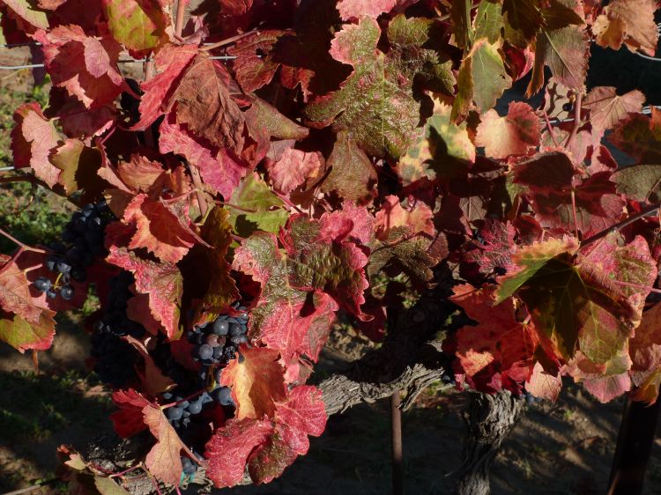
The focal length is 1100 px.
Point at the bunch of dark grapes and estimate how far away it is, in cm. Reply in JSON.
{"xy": [207, 379], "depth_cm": 106.5}
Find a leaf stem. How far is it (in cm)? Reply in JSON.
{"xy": [575, 120], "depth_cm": 116.4}
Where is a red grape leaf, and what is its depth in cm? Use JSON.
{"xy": [581, 294], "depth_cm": 96.3}
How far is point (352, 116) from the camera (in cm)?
97.4
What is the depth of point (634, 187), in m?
1.031
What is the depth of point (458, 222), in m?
1.122
